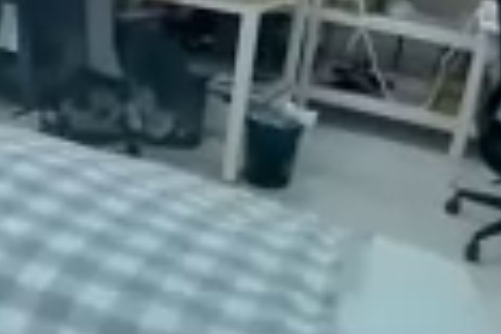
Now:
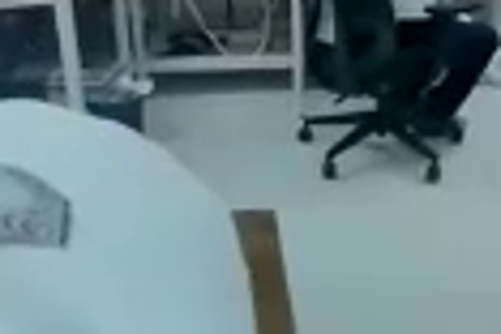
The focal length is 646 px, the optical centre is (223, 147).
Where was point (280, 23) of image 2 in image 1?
[453, 84]
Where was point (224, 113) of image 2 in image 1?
[377, 161]
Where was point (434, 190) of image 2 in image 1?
out of view
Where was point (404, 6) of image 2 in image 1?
out of view
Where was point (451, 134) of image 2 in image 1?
out of view
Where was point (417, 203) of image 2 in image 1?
out of view
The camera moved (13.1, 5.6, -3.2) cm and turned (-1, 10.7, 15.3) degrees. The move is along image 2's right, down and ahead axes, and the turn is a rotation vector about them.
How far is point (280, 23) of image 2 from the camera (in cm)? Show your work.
Match in image 1: (453, 84)
Lens distortion: too large to triangulate
Depth: about 344.3 cm
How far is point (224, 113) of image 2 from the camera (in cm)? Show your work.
Match in image 1: (377, 161)
Lens distortion: small
Corrected for the turn = (377, 161) rotated by (1, -10.7, -15.3) degrees = (252, 125)
Parallax in x = 252 - 224 = 28 px
Pixels from centre = 252 - 223 = 29 px
Depth = (focal length * move right - pixels from centre * move ahead) / parallax = (646 * 13.1 - 29 * (-3.2)) / 28 = (8462.6 - (-92.8)) / 28 = 8555.4 / 28 = 305.6 cm
